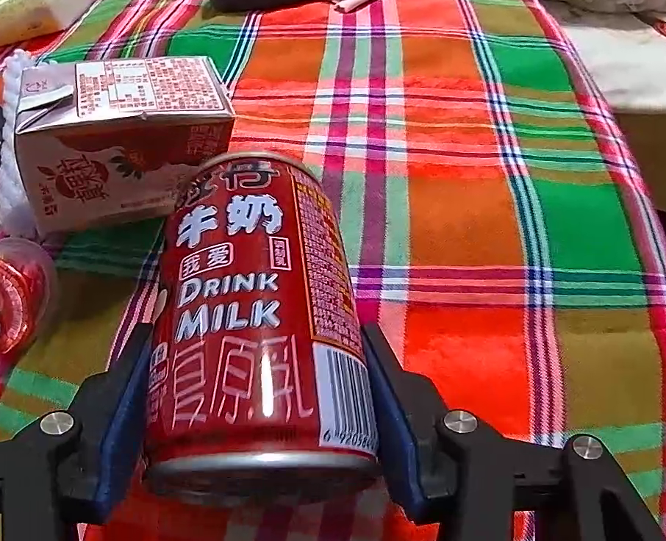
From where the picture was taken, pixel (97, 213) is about 14 centimeters away.
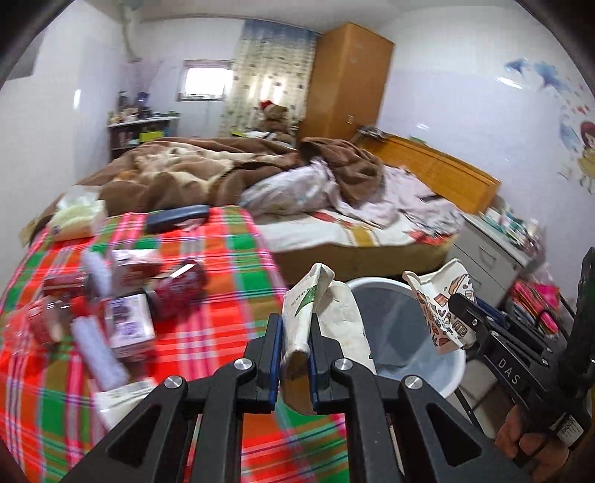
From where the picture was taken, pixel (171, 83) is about 167 centimeters away.
